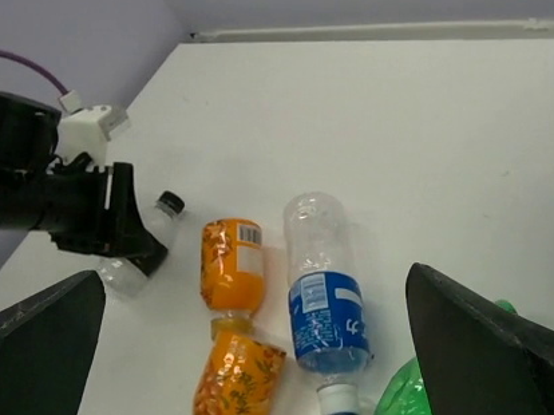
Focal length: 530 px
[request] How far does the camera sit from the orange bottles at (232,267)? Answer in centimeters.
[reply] 49.9
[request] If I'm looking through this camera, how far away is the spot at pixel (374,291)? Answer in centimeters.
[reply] 48.7
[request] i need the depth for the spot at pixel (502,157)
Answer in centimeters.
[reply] 51.1
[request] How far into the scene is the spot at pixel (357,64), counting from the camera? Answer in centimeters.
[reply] 69.6
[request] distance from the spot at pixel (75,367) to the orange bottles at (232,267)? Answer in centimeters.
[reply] 37.3
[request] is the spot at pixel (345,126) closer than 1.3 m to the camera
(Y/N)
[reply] Y
